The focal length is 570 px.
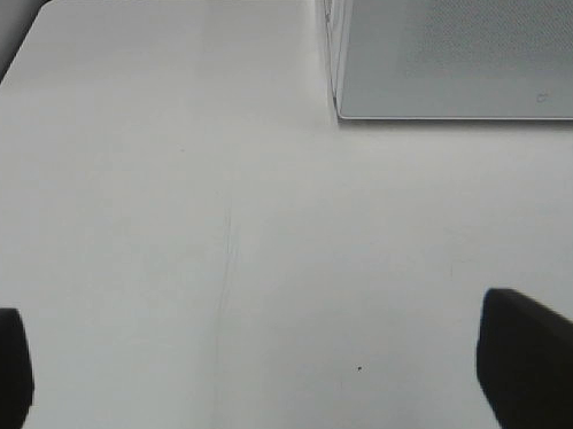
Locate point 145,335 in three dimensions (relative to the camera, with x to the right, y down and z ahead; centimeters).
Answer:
(-9.8, 8.4, 39.1)

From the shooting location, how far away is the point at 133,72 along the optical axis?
59.0 centimetres

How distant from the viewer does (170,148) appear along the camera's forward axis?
0.515 meters

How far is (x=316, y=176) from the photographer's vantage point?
494 mm

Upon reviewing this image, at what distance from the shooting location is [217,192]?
0.480 metres

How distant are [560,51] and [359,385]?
31.4 cm

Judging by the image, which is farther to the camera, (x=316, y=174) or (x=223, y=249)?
(x=316, y=174)

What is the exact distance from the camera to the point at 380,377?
0.375 m

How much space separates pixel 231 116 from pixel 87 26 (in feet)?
0.783

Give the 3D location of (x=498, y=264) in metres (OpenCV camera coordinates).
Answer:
(0.158, 0.037, 0.434)

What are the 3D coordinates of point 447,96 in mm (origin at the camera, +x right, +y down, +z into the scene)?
(140, -103, 504)

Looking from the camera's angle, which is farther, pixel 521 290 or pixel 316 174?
pixel 316 174

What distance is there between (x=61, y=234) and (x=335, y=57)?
0.282 m

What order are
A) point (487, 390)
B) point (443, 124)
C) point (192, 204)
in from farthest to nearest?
1. point (443, 124)
2. point (192, 204)
3. point (487, 390)

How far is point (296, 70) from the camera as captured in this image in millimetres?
592

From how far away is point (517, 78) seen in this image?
1.606 feet

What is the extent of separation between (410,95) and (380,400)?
26.5 cm

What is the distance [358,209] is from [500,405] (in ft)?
1.163

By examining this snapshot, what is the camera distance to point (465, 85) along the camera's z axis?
0.494 m

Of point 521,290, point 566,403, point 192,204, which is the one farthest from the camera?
point 192,204

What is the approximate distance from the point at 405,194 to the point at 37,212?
307 mm

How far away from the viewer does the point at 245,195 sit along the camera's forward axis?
1.569 feet

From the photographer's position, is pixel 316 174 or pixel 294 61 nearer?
pixel 316 174
